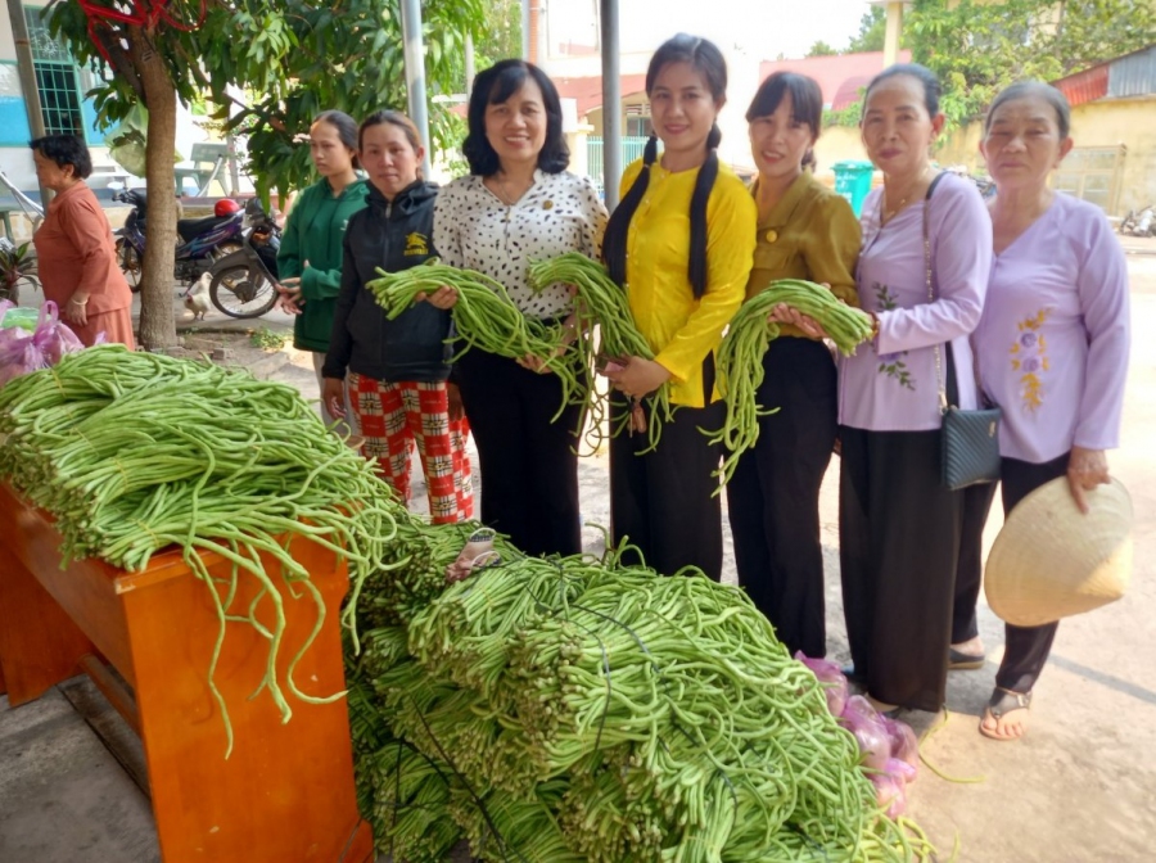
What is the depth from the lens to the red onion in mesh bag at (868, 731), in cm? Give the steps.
Edge pixels: (847, 699), (884, 764)
Actual span across the view: about 17.3 cm
Apparent span = sqrt((884 - 847)^2 + (764 - 699)^2) = 75 px
Focal length: about 870 px
Depth = focal length * actual span / apparent span = 870 * 17.3 / 75 = 200.7 cm
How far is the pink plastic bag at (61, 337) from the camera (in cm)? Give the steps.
Edge pixels: (46, 301), (74, 352)
Actual span across the view: about 15.2 cm
Apparent span = sqrt((74 - 46)^2 + (352 - 301)^2) = 58 px
Depth = focal length * actual span / apparent span = 870 * 15.2 / 58 = 228.0 cm
